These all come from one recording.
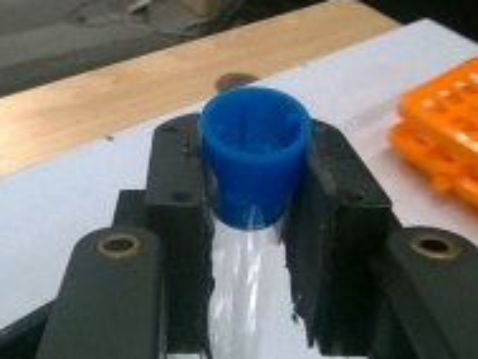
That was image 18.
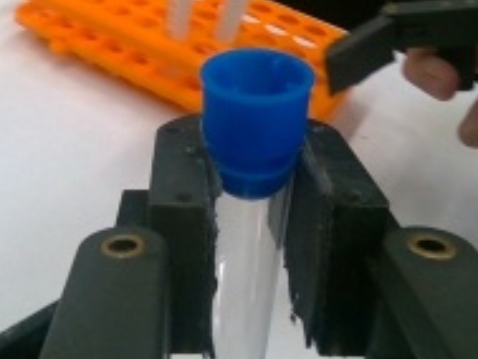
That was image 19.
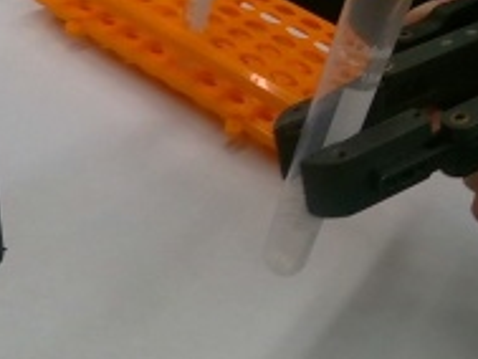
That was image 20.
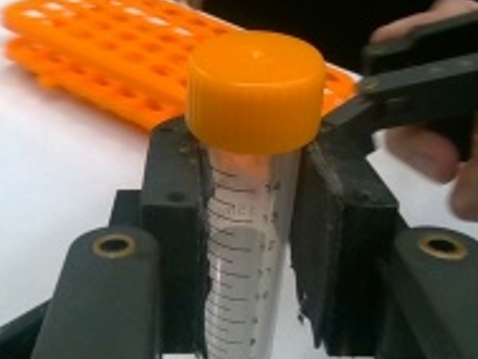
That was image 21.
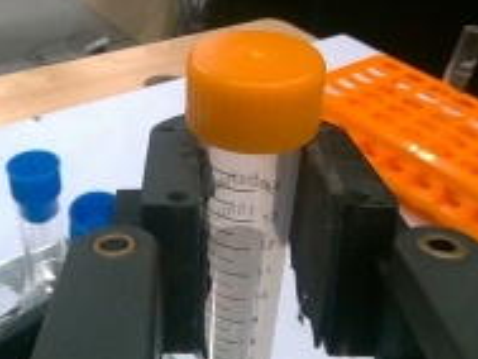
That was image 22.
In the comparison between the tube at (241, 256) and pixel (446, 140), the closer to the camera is the tube at (241, 256).
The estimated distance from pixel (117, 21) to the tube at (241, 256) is 2066 mm.
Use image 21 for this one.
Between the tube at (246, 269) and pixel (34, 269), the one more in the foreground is the tube at (246, 269).
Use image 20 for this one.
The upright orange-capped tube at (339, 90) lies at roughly 159 mm from the camera.
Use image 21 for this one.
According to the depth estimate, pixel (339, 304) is 84 mm from the camera.
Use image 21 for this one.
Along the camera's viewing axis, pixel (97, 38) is 369 mm out.
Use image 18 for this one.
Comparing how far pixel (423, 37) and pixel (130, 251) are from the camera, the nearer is pixel (130, 251).
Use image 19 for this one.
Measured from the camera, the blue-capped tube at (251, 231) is 100 mm away.
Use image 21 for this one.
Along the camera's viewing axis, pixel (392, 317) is 78 mm out.
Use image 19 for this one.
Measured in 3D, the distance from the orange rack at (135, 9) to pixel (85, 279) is 331 mm.
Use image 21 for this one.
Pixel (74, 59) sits 361 mm from the camera.
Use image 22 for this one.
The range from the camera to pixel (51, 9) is 2062 mm.
